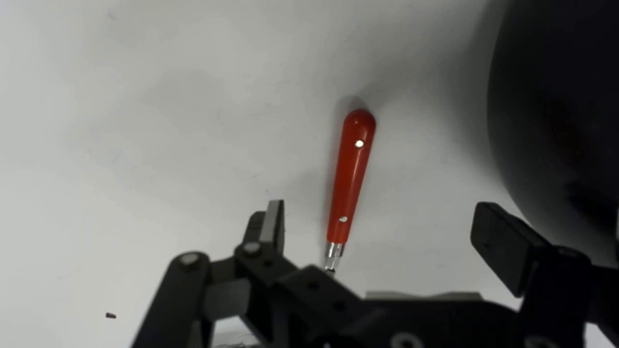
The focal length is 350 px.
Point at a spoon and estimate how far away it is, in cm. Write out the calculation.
Pixel: (350, 181)
Edges: (332, 188), (359, 193)
Apparent span = √((359 - 332)² + (193 - 188)²) = 27 px
True span ≈ 1.6 cm
Distance from the camera = focal length × true span / apparent span = 350 × 1.6 / 27 = 20.7 cm
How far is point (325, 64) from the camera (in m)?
0.181
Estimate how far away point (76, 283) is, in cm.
23.1
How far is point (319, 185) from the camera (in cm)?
21.5
